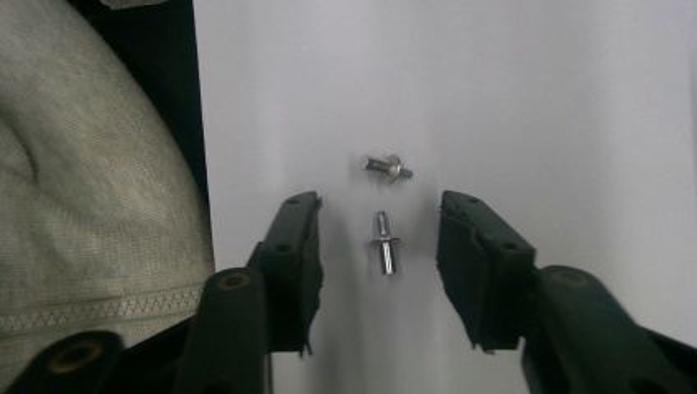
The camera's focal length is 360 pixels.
At what distance from the camera does the grey sleeve at [91, 204] appear (centimeters)? Digits only. -> 15.0
Depth check: is point [168, 166] in front of point [462, 43] from the camera's point of view? Yes or no? -> No.
Depth estimate for the white table at [508, 99], please. Give it in centimeters. Digits only. -> 11.0
Please tell me the depth of point [377, 378] as seen from the camera. Give it in centimeters. Digits only. -> 11.5
distance camera point [405, 233]
Give it in centimeters. Digits only. -> 11.2
